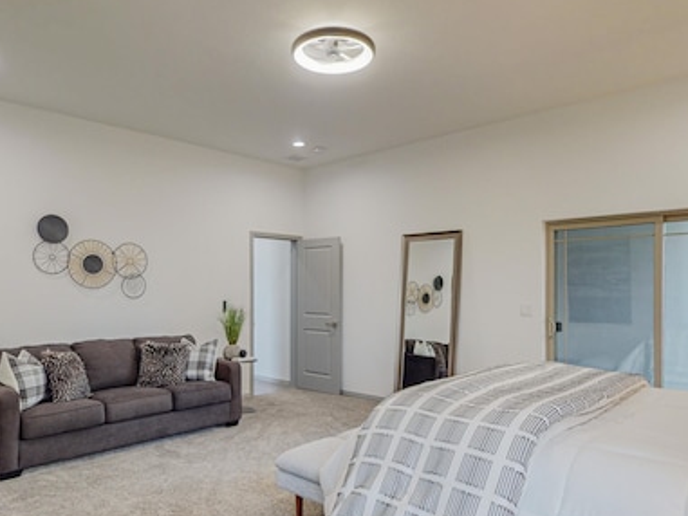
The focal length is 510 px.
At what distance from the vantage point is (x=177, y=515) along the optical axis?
9.56 ft

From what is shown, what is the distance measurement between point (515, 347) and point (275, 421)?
2.48m

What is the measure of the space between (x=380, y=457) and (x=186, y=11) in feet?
9.00

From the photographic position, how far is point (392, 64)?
383 cm

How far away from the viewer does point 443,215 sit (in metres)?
5.60

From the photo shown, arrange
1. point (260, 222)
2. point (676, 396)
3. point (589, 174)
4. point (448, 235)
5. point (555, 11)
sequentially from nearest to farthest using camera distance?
point (676, 396)
point (555, 11)
point (589, 174)
point (448, 235)
point (260, 222)

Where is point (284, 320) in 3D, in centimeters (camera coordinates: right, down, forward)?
(-85, 91, 729)

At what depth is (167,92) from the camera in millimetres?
4371

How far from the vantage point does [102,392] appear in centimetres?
432

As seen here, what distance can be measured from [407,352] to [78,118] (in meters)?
4.09

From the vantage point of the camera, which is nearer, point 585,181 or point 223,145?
point 585,181

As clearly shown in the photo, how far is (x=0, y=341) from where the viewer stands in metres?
4.39

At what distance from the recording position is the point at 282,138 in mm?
5629

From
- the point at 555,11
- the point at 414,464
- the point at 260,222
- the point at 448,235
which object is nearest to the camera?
the point at 414,464

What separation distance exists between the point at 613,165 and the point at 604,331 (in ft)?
4.76

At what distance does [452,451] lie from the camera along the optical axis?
1.80 meters

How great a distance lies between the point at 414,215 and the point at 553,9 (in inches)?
116

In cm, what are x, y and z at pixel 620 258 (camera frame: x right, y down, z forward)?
(243, 2, 449)

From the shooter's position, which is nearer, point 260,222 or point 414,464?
point 414,464

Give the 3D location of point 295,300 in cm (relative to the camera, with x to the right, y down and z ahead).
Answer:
(-67, 60, 704)

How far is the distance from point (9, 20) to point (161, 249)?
2.65 meters

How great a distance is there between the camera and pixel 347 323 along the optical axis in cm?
642

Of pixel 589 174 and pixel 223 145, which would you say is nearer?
pixel 589 174
